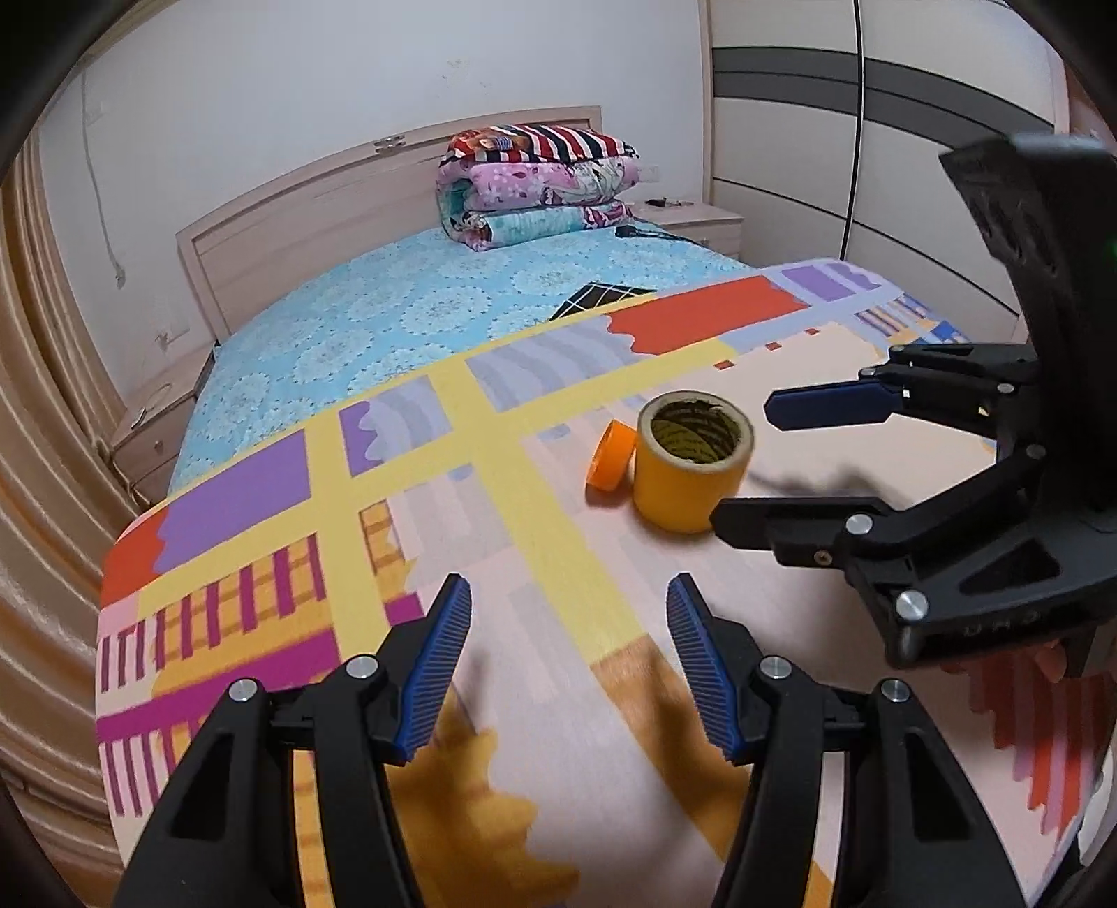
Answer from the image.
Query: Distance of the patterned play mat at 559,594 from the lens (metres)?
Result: Approximately 0.164m.
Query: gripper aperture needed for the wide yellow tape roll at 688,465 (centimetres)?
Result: Approximately 4.3cm.
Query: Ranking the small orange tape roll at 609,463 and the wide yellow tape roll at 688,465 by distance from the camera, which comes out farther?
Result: The small orange tape roll.
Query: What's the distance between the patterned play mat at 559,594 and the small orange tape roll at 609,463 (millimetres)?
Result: Approximately 57mm.
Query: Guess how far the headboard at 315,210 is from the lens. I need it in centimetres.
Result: Approximately 115.7cm.
